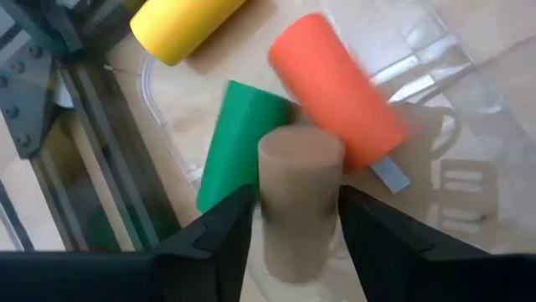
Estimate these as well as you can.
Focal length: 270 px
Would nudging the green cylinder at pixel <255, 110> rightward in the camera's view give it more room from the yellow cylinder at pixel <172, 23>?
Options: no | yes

yes

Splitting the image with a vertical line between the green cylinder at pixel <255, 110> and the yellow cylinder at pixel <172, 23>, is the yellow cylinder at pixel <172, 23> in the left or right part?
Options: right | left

left

